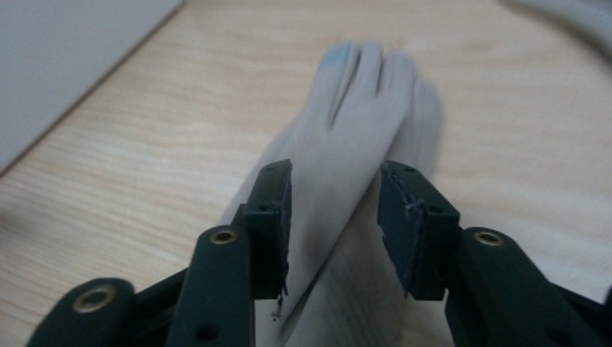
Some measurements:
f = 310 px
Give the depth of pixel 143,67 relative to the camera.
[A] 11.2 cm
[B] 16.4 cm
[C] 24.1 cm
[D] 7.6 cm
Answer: C
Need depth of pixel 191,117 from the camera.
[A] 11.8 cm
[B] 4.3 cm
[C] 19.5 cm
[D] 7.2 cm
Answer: C
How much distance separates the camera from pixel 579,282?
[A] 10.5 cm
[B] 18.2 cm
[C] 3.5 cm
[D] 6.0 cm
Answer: A
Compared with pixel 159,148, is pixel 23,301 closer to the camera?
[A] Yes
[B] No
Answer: A
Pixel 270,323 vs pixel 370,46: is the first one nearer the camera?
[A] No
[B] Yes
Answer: B
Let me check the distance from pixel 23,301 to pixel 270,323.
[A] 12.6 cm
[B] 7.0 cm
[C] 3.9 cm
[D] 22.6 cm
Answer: A
